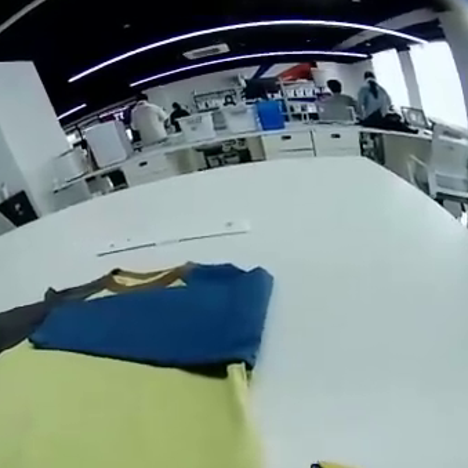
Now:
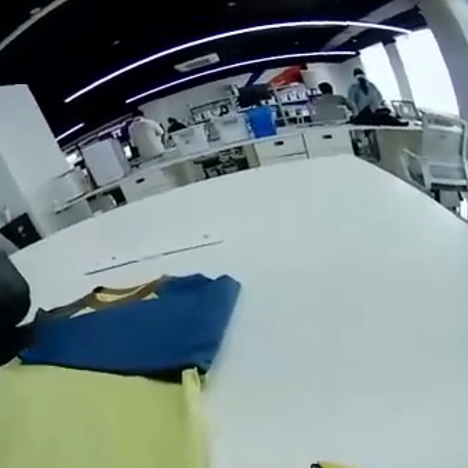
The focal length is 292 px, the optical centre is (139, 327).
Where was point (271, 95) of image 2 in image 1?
[277, 90]
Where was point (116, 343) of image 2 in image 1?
[144, 330]
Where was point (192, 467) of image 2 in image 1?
[245, 466]
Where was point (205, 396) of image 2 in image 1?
[251, 392]
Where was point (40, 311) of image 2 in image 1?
[50, 291]
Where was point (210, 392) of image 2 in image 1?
[255, 388]
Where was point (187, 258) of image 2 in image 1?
[208, 246]
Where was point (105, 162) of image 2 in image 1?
[108, 143]
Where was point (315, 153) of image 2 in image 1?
[322, 151]
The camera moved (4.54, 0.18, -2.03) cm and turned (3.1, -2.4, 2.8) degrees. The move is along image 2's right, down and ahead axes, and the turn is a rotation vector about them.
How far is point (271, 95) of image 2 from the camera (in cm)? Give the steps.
In image 1: (277, 90)
Lens distortion: too large to triangulate
Estimated depth ≈ 391.5 cm
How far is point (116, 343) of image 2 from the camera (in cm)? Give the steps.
In image 1: (144, 330)
Lens distortion: small
With the camera's turn undone = (144, 330) rotated by (-3.1, 2.4, -2.8) degrees = (157, 345)
Disparity in x = 157 − 116 = 41 px
Pixels from centre = 157 − 139 = 18 px
Depth = (focal length × move right − pixels from centre × move ahead) ÷ disparity = (292 × 4.54 − 18 × (-2.03)) ÷ 41 = (1325.68 − (-36.54)) ÷ 41 = 1362.22 ÷ 41 = 33.2 cm
